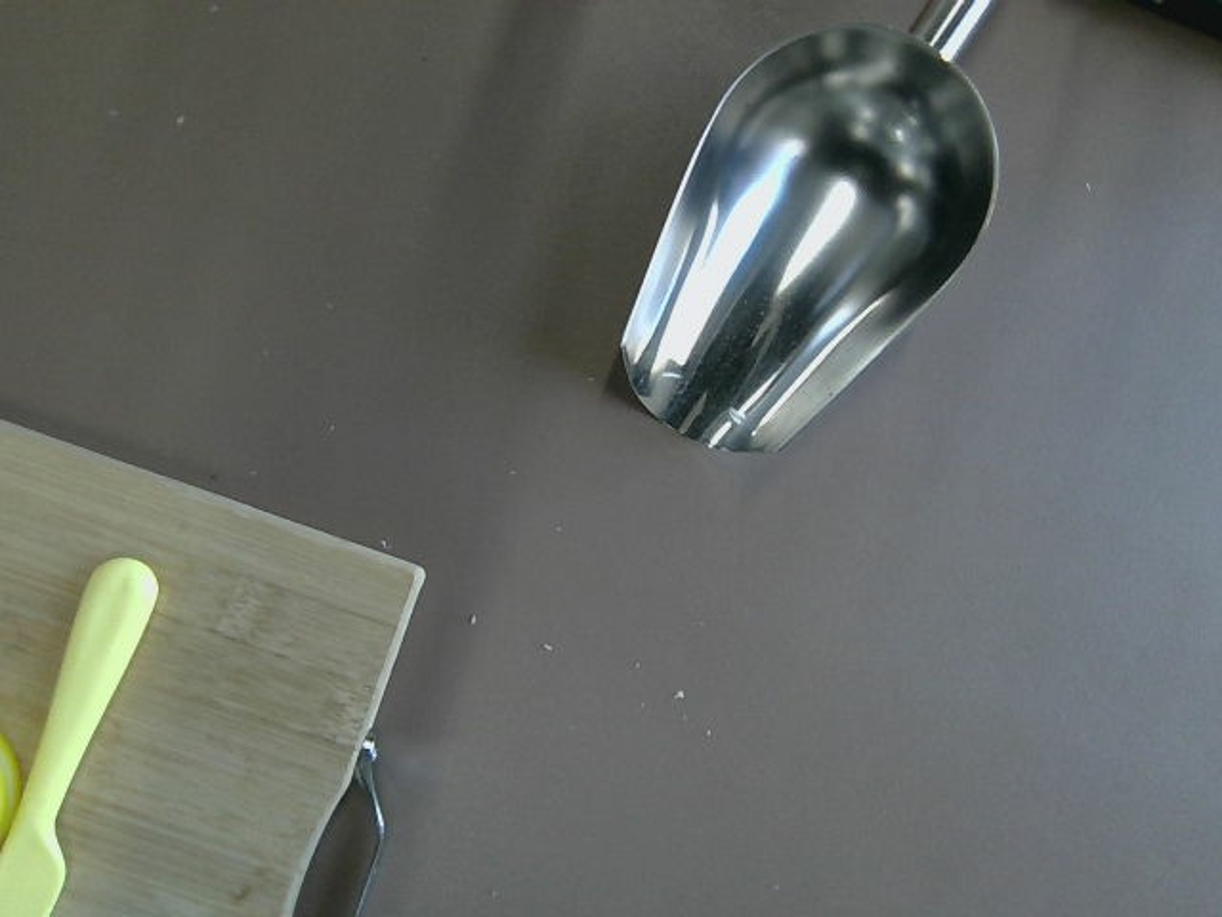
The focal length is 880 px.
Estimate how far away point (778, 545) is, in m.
0.33
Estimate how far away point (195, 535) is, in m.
0.30
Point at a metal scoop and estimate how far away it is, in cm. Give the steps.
Location: (837, 190)
Opposite edges: (697, 147), (951, 274)
Apparent size = √((951 - 697)² + (274 - 147)²) = 284 px
Actual size ≈ 9.6 cm
Depth = focal length · actual size / apparent size = 880 · 9.6 / 284 = 29.7 cm
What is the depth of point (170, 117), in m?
0.32
